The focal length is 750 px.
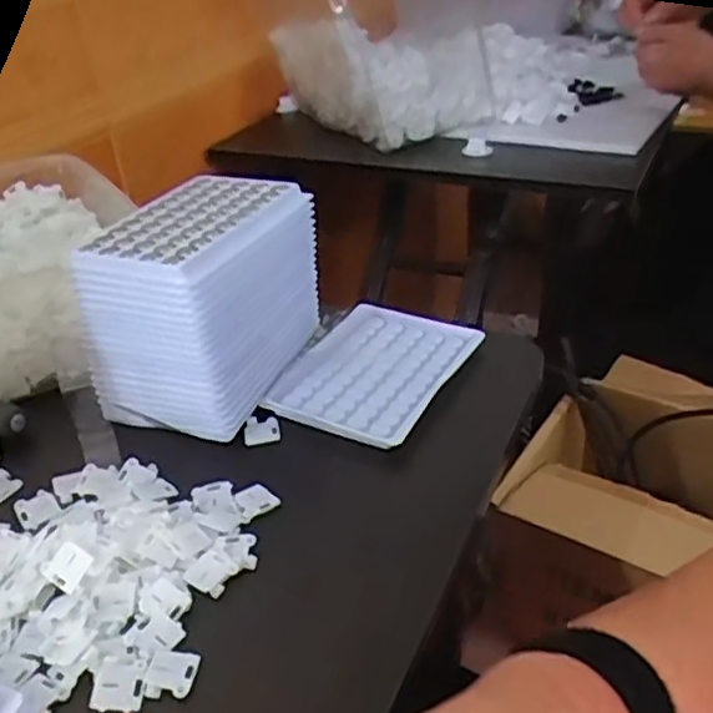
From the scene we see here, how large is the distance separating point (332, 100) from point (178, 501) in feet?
1.862

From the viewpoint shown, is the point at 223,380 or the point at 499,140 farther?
the point at 499,140

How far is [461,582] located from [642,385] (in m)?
0.293

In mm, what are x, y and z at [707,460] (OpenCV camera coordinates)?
(311, 92, 668)

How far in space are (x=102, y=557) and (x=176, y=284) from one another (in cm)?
14.0

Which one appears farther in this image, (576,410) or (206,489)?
(576,410)

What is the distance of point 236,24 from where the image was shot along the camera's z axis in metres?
0.894

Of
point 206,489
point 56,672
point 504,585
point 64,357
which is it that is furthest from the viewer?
point 504,585

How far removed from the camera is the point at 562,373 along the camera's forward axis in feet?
2.330

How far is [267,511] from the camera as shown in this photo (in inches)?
15.56

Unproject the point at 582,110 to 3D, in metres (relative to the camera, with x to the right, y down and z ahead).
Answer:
(0.279, -0.304, 0.930)

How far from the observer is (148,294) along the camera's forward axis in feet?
1.334

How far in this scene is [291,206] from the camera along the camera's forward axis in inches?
18.35

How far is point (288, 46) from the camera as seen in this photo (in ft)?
2.851

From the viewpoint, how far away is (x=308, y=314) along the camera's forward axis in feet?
1.680

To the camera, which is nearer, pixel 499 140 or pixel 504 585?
pixel 504 585

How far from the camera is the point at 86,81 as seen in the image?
2.477 ft

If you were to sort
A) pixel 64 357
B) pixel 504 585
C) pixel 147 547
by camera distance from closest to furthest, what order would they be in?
1. pixel 147 547
2. pixel 64 357
3. pixel 504 585

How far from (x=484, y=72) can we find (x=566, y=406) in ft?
1.222

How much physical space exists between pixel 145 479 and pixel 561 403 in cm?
41.7

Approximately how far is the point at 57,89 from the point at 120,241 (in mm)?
421

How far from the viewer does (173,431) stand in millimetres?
455

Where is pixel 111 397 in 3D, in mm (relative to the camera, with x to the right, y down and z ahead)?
(-149, 25, 459)
